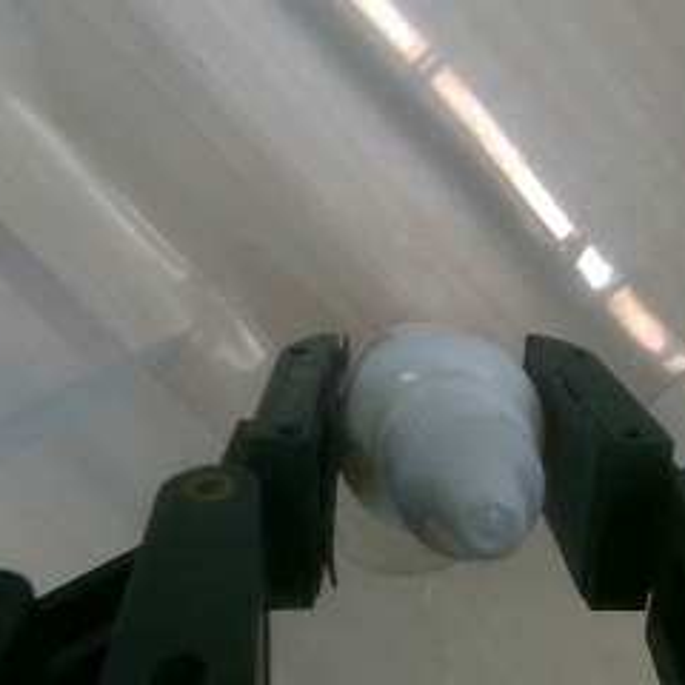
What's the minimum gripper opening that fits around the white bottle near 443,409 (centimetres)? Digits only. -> 2.6
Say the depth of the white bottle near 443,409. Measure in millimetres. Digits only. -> 78
